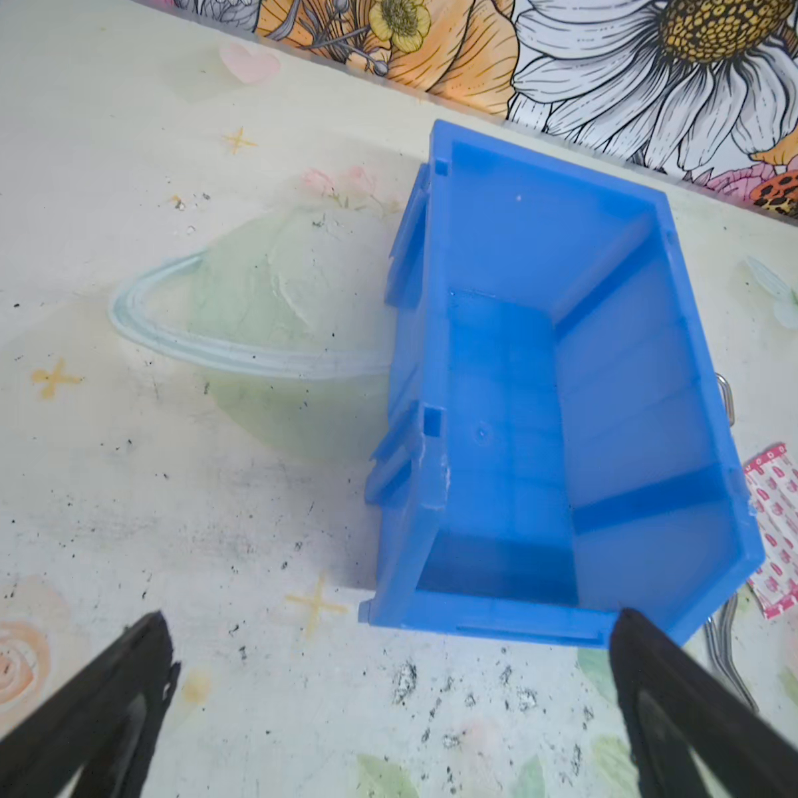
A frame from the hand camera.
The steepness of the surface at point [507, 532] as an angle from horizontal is 2 deg.
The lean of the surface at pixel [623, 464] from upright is 4 deg.
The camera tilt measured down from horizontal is 61 deg.
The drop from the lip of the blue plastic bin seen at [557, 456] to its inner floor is 11.2 centimetres.
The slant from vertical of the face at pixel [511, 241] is 6 deg.
